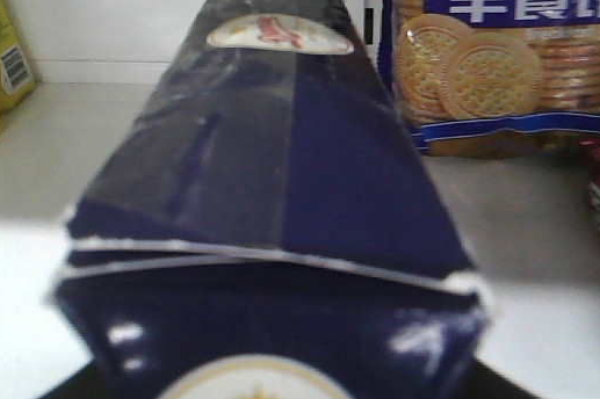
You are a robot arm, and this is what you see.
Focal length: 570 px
### Estimate the vertical offset, in the gripper's frame, from the end-effector axis to the cookie carton @ (x=270, y=282). [m]
0.035 m up

### Which side of the fingers is the cookie carton @ (x=270, y=282) on, and how far over, in m?
0.001 m to the left

